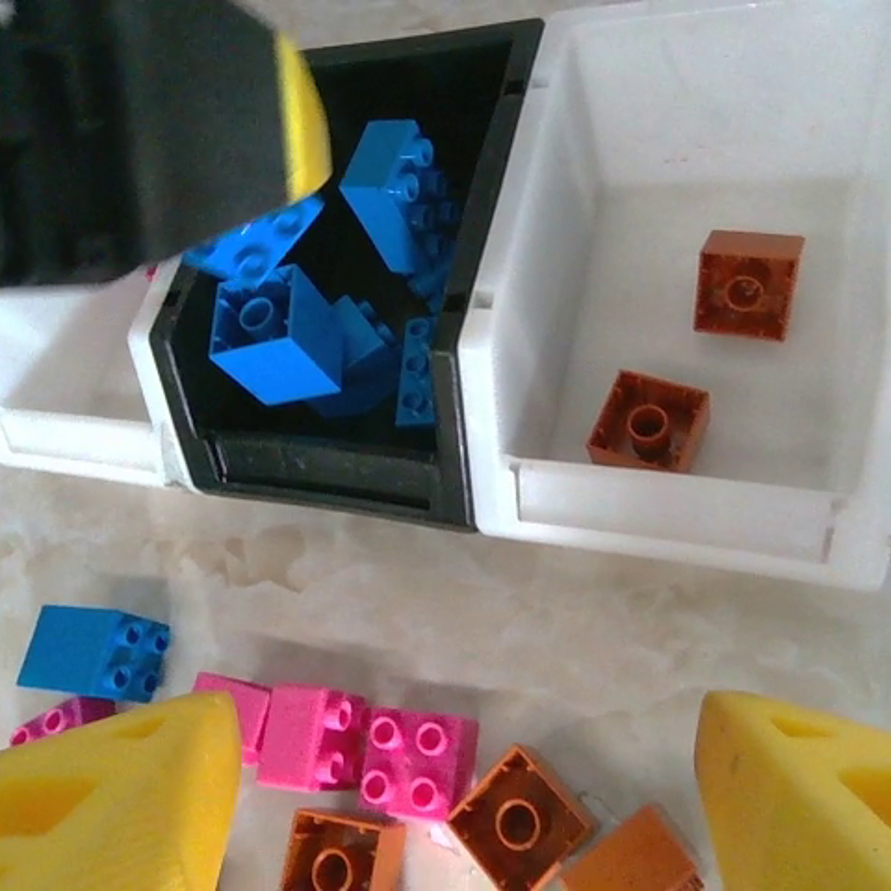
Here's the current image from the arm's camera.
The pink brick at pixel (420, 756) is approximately 1.4 inches in width.
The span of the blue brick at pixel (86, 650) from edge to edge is 1.2 inches.
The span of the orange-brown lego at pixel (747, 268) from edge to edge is 1.2 inches.
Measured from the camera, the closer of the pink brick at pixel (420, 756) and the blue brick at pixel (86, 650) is the pink brick.
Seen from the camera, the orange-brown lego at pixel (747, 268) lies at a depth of 9.7 inches.
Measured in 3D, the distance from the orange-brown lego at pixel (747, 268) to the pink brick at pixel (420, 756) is 7.6 inches.
